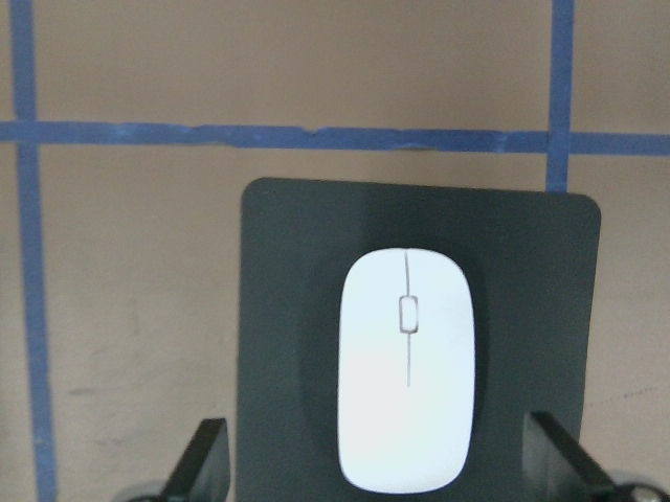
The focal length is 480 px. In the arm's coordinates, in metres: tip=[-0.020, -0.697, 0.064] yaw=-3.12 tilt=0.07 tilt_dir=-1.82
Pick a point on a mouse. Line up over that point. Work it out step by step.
Mouse: at (405, 363)
Where the gripper would land: (365, 390)
Offset right in the picture ≈ 0.016 m
Offset up in the picture ≈ 0.011 m
Picture right, in the arm's axes = (cos(yaw), sin(yaw)) = (cos(-3.12), sin(-3.12)) = (-1.000, -0.022)
Picture up, in the arm's axes = (-sin(yaw), cos(yaw)) = (0.022, -1.000)
Move = offset right × picture right + offset up × picture up = 0.016 × (-1.000, -0.022) + 0.011 × (0.022, -1.000) = (-0.016, -0.011) m
New position = tip + move = (-0.020, -0.697) + (-0.016, -0.011) = (-0.036, -0.708) m
Length of the move = √((-0.016)² + (-0.011)²) = 0.019 m
Lined up to begin with (within 0.02 m)? 0.019 < 0.02, so yes
